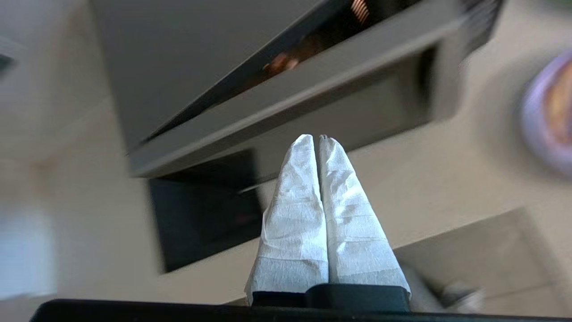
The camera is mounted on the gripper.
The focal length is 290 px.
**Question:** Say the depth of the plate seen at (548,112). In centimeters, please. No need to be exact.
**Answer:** Approximately 39 cm.

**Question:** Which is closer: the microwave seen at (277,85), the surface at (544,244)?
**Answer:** The microwave seen at (277,85).

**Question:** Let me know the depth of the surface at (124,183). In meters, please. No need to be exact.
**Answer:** Approximately 0.77 m.

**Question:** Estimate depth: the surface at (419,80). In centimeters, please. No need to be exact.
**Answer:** Approximately 26 cm.

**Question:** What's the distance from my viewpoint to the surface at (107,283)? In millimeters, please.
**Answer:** Approximately 763 mm.

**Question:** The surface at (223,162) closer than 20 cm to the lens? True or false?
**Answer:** False.

